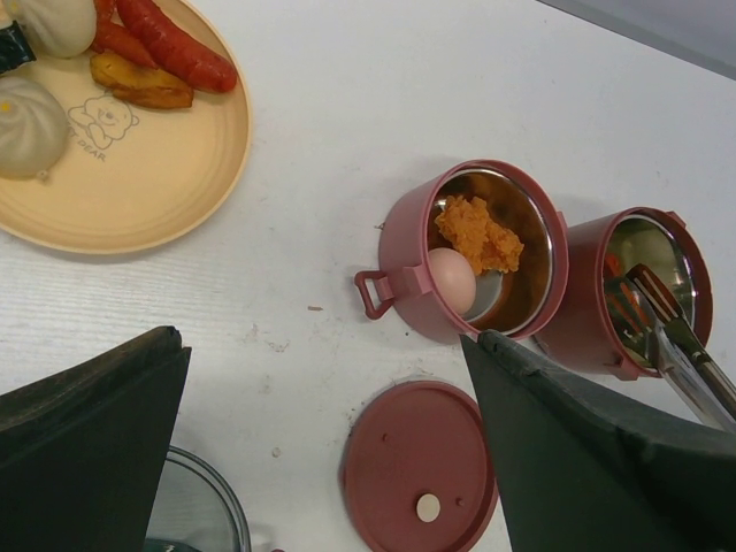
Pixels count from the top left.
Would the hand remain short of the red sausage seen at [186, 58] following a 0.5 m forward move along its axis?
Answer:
no
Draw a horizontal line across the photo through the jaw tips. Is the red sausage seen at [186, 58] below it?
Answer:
no
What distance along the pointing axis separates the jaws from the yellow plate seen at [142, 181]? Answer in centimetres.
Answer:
18.9
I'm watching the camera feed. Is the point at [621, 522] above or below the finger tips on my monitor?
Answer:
below
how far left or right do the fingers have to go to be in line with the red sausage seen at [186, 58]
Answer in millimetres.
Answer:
106 to the left
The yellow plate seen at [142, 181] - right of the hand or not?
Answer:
no
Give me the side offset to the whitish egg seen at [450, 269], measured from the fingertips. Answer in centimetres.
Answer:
8.7 to the right
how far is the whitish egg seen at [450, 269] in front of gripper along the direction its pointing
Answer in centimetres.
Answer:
17.7
